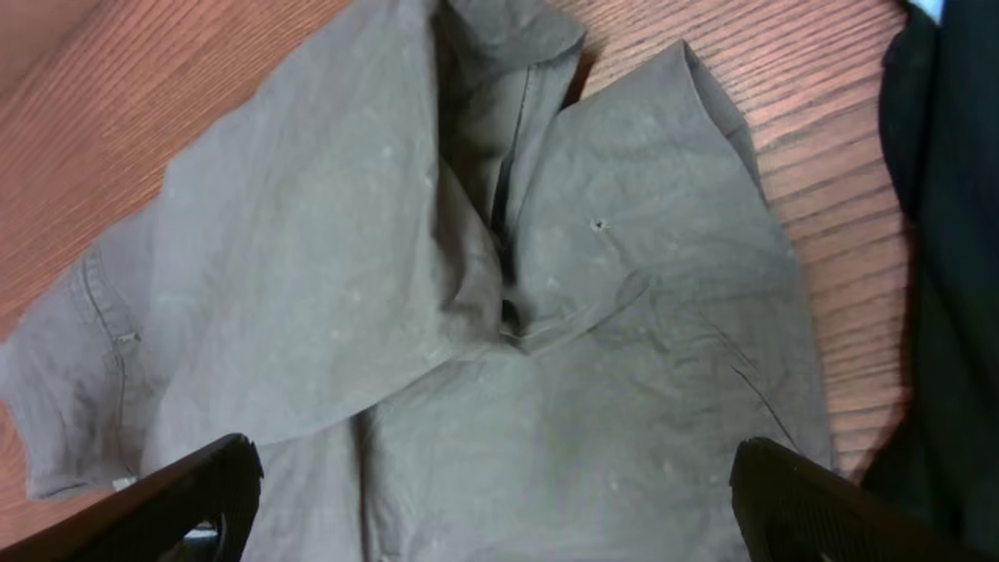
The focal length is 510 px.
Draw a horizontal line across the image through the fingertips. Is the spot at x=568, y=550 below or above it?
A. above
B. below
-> B. below
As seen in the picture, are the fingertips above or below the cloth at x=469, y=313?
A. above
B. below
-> B. below
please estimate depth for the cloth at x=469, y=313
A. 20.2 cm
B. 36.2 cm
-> A. 20.2 cm
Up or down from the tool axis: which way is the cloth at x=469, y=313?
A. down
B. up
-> A. down
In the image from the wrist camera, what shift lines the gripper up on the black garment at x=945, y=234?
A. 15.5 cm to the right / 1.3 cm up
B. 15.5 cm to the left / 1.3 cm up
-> A. 15.5 cm to the right / 1.3 cm up
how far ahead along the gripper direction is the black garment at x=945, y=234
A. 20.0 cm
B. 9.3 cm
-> B. 9.3 cm
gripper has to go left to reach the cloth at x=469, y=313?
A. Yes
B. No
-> A. Yes
